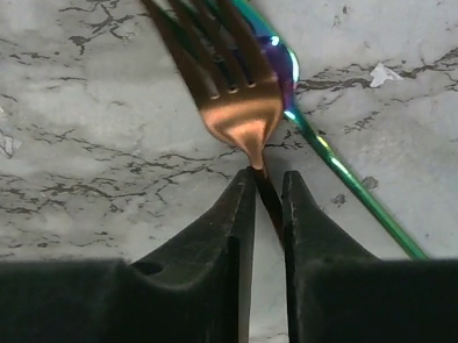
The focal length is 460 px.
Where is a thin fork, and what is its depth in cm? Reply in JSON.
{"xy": [237, 95], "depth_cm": 13.6}
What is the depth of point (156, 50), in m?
0.139
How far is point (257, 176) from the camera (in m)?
0.149
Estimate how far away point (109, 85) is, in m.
0.141
